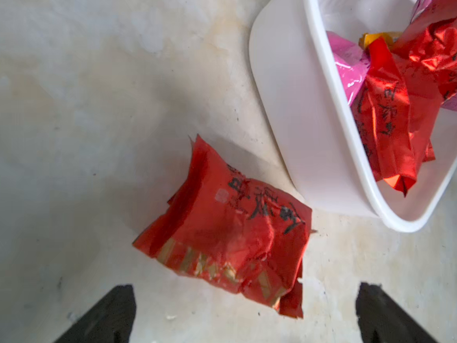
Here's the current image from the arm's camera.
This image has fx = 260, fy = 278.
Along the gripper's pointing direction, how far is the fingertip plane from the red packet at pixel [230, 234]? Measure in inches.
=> 0.9
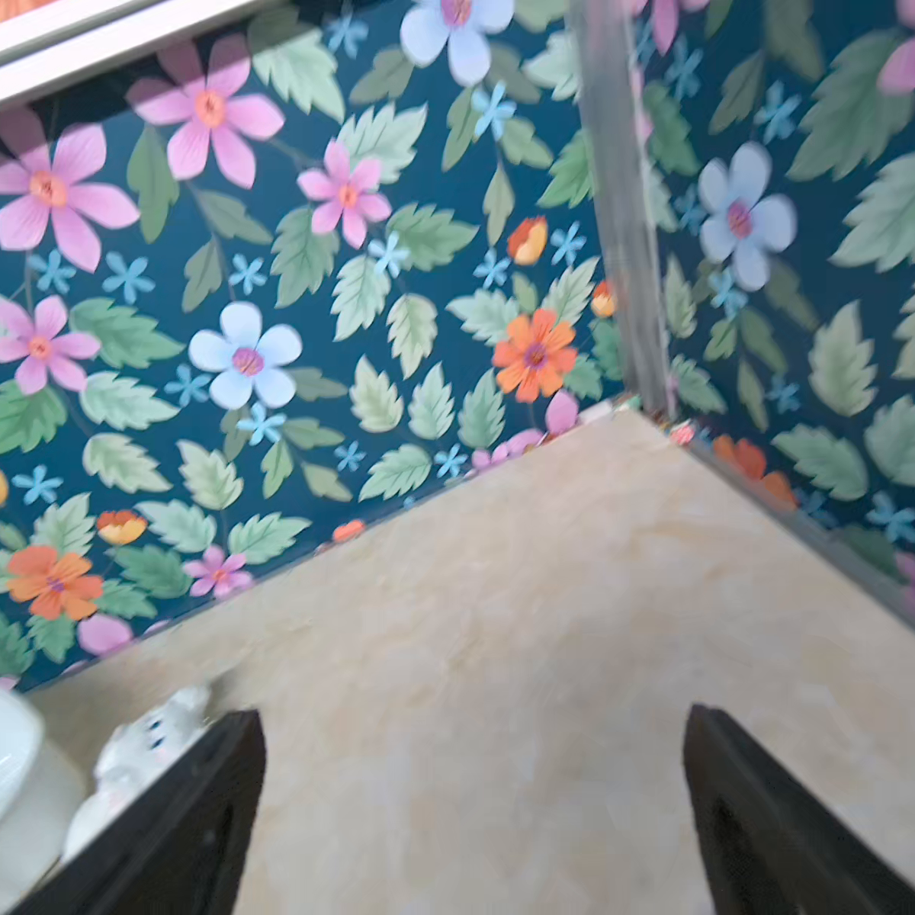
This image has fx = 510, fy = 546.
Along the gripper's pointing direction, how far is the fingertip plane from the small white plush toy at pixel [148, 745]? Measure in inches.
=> 6.2
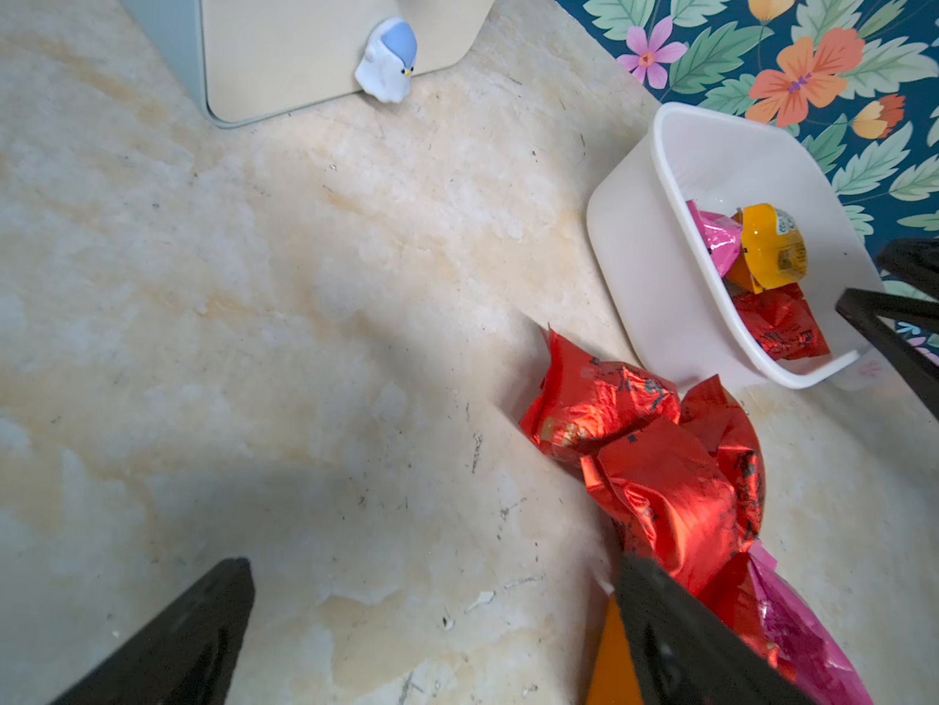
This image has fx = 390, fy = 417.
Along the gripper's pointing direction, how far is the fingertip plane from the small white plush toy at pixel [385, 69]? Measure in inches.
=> 6.3
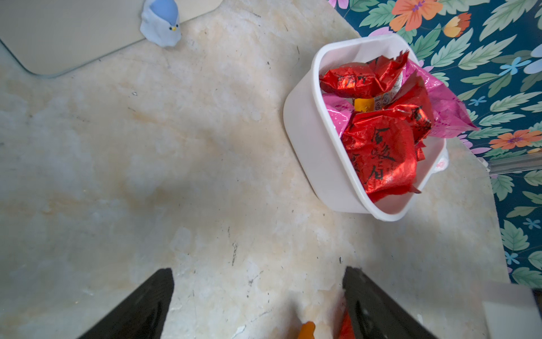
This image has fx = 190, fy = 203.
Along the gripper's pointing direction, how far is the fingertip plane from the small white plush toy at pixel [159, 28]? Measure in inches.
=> 4.1
